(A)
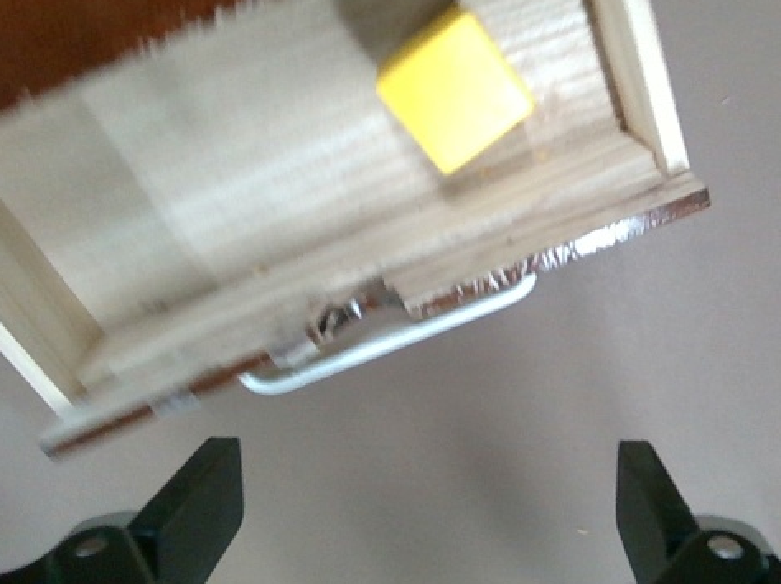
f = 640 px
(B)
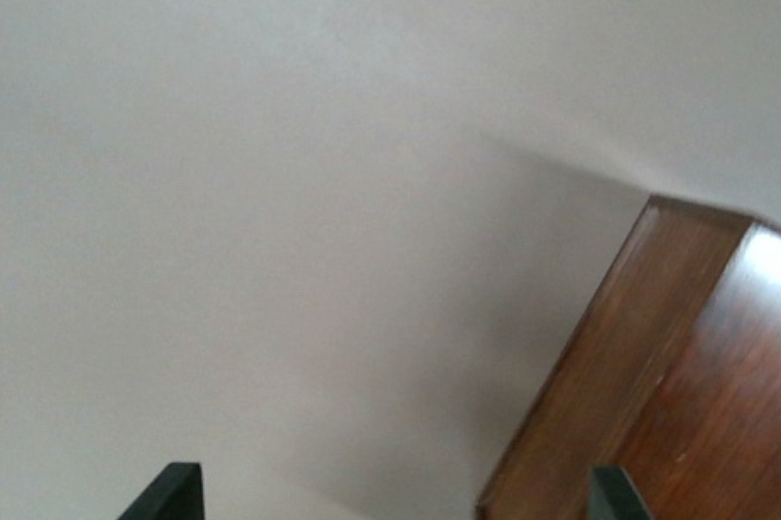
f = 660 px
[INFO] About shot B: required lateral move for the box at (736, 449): Right
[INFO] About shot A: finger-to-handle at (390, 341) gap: 16.5 cm
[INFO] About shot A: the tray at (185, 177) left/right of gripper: Left
